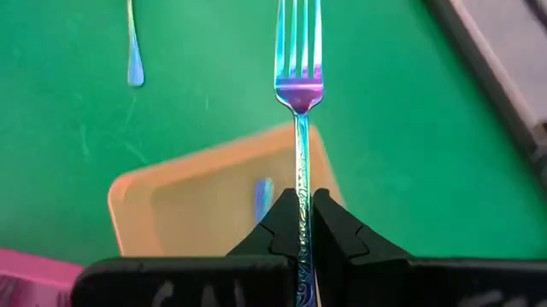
1. How far is pixel x=8, y=263 from where the picture was taken? I need it in centimetres.
26.5 centimeters.
2. Say the depth of pixel x=314, y=253. I need it in centimetres.
8.6 centimeters.
3. Looking at this photo, what's the depth of pixel x=290, y=230? I need it in centimetres.
7.1 centimeters.
